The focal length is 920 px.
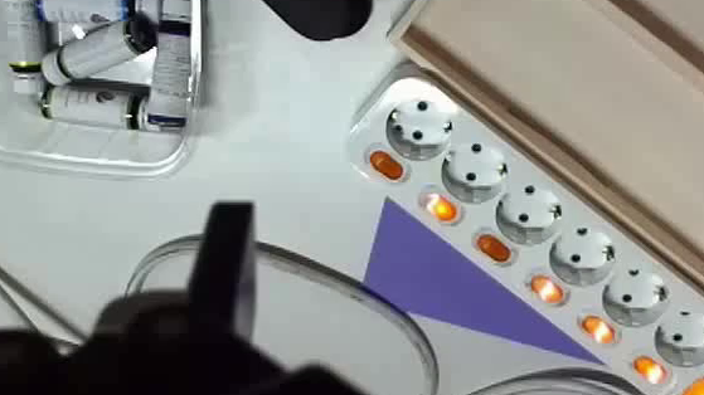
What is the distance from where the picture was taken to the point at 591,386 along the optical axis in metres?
0.636

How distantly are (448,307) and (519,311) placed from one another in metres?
0.047

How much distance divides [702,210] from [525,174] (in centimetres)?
11.9

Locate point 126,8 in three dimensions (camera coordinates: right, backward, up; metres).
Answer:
(-0.137, -0.552, 0.115)

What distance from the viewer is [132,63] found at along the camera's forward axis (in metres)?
0.583

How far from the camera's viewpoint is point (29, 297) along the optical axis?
0.666m

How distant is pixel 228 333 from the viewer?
0.118 m

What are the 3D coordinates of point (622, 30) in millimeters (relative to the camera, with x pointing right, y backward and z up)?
(158, -539, 98)

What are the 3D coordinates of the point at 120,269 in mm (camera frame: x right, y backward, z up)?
(-163, -650, -50)

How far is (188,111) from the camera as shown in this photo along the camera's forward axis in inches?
22.07

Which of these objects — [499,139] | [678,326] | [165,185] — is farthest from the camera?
[165,185]

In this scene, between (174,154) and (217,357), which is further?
(174,154)

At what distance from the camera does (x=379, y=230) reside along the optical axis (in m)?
0.614

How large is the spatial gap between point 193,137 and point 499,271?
215 mm

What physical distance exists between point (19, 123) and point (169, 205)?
0.112 metres

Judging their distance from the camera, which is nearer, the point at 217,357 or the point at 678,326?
the point at 217,357

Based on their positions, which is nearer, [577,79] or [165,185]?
[577,79]

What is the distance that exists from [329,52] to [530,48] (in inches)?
4.86

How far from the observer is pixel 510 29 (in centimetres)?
55.0

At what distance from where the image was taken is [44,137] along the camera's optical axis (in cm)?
60.6

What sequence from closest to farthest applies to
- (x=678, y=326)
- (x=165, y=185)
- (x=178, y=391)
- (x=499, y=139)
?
(x=178, y=391), (x=499, y=139), (x=678, y=326), (x=165, y=185)

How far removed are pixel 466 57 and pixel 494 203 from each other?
3.55 inches

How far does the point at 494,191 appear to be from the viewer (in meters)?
0.561
